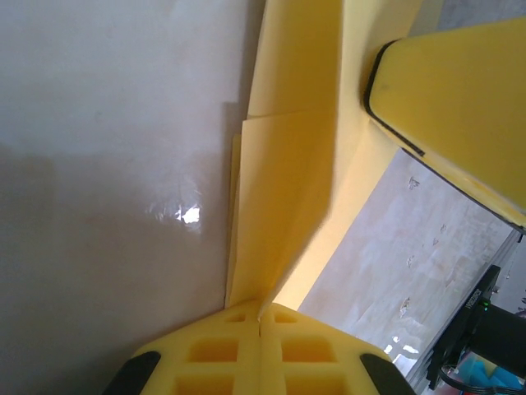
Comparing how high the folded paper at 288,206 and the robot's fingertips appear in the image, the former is higher.
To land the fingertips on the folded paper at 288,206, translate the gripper 0.01 metres right, 0.04 metres up and 0.00 metres back.
